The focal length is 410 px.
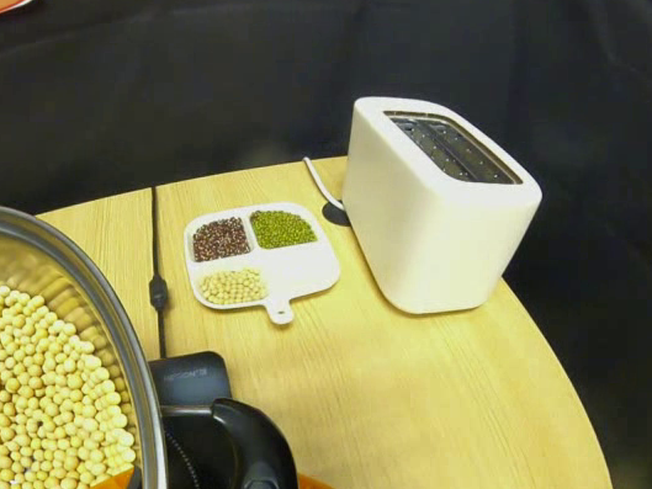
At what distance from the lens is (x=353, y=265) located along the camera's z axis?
1.493ft

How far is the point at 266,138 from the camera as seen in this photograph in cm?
65.1

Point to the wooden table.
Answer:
(452, 425)

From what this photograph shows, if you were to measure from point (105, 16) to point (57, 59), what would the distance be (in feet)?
0.33

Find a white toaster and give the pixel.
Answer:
[438,197]

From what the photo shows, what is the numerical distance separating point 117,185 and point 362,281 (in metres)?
0.48

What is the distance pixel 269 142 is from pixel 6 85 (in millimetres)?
439

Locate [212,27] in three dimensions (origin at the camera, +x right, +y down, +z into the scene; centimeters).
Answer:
(-12.0, -33.9, 44.5)

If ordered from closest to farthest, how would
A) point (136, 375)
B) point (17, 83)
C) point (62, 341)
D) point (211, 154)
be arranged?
1. point (136, 375)
2. point (62, 341)
3. point (17, 83)
4. point (211, 154)

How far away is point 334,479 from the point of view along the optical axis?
26.7 centimetres

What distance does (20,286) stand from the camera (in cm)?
15.3

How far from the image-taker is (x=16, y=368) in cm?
13.1

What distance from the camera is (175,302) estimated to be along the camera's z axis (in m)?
0.40

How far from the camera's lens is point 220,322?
382 mm

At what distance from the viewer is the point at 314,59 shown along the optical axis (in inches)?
21.18

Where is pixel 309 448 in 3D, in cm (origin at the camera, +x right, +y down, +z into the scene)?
(-0.2, 18.8, 28.6)

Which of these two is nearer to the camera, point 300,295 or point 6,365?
point 6,365

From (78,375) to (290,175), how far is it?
506 mm

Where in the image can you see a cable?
(157, 277)

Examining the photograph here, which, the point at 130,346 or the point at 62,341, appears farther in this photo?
the point at 62,341
